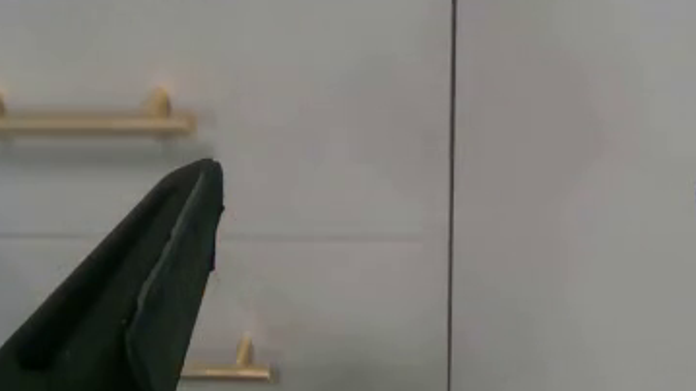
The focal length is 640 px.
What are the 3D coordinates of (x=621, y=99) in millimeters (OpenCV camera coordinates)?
(154, -54, 343)

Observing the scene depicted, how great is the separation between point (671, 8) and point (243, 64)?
0.223 m

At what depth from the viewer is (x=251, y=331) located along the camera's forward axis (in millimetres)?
541

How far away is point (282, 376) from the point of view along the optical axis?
58.4 cm

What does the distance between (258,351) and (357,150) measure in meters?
0.249

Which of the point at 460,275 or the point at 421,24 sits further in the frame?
the point at 460,275

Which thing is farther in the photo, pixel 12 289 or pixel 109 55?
pixel 12 289

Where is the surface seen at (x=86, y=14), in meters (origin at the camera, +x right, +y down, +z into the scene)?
(-0.130, -0.091, 0.336)

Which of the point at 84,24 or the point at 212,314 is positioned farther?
the point at 212,314

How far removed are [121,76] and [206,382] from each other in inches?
12.92

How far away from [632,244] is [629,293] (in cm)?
6.2

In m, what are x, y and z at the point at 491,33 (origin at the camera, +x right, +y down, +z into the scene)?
(0.074, -0.084, 0.323)

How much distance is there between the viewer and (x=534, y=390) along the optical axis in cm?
59.5

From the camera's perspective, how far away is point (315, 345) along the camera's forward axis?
549 millimetres

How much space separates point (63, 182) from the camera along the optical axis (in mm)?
425

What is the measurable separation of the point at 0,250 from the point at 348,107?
28.6 cm

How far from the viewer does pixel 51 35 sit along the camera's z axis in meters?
0.346

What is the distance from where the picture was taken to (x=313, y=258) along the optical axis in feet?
1.536

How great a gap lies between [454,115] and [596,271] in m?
0.187

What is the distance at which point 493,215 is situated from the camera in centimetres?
42.4

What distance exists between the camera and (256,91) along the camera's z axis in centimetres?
36.4
